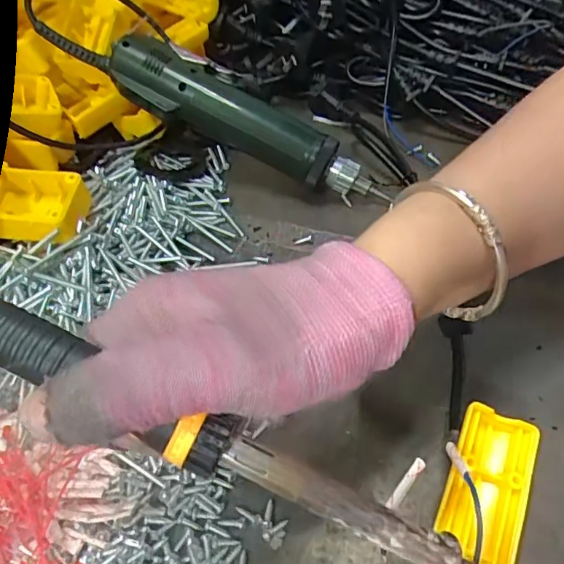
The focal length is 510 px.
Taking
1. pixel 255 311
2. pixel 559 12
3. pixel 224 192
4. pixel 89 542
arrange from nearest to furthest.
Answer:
pixel 255 311 → pixel 89 542 → pixel 224 192 → pixel 559 12

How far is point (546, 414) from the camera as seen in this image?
0.924 ft

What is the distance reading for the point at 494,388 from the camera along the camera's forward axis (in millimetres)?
294

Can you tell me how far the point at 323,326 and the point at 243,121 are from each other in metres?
0.259

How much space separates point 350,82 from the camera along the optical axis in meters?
0.474

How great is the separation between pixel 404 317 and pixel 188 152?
1.042 ft

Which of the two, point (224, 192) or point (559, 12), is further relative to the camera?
point (559, 12)

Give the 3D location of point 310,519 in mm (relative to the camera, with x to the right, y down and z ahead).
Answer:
(14, 119, 252)

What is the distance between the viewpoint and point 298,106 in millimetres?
497

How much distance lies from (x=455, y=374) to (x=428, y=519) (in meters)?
0.083

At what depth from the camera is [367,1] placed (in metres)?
0.465

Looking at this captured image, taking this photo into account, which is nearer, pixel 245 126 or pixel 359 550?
pixel 359 550

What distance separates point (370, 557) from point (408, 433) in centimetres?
6.7

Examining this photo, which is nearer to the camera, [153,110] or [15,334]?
[15,334]

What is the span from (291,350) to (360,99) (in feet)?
1.278

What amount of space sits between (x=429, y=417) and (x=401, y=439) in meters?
0.022

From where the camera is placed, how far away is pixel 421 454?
0.273 metres

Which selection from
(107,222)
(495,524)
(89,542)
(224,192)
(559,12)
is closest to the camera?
(495,524)

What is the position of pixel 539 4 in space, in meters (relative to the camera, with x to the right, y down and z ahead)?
(0.238, -0.257, 0.467)

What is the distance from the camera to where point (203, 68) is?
397mm

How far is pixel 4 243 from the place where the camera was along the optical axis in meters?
0.346

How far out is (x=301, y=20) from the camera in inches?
18.56

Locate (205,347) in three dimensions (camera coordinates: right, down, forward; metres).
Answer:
(-0.023, 0.020, 0.151)
